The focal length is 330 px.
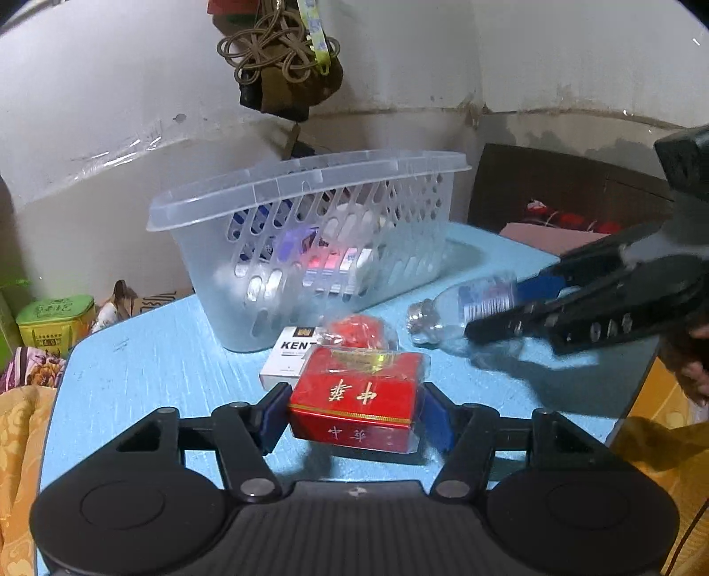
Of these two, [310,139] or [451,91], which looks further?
[451,91]

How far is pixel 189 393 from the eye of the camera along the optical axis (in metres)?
0.21

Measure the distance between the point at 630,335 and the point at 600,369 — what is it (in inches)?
4.78

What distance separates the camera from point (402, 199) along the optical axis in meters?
0.25

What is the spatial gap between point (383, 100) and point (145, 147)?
79.6 centimetres

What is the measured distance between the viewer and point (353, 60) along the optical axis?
0.87m

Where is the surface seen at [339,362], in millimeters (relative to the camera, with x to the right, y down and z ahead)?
(-7, 23, 155)

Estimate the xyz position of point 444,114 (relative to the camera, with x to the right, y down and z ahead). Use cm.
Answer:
(35.7, -78.1, 109.7)

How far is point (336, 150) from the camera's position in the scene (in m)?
1.00

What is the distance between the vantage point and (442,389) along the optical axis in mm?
197

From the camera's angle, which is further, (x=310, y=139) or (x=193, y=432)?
(x=310, y=139)

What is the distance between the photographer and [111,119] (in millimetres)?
627

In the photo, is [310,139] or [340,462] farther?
[310,139]

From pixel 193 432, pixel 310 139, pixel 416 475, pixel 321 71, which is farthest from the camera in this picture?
pixel 310 139

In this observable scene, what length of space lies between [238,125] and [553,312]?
0.99m

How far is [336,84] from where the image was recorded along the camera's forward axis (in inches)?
27.73

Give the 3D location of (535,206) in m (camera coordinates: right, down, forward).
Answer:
(0.644, -0.377, 0.999)

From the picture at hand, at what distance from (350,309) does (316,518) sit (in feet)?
0.77

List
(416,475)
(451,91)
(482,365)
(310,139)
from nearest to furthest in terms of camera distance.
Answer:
(416,475) → (482,365) → (310,139) → (451,91)

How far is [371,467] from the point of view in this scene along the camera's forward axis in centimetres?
15.5

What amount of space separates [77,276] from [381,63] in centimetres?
122.4

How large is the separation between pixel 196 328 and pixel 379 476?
8.95 inches

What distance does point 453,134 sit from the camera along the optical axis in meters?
1.16
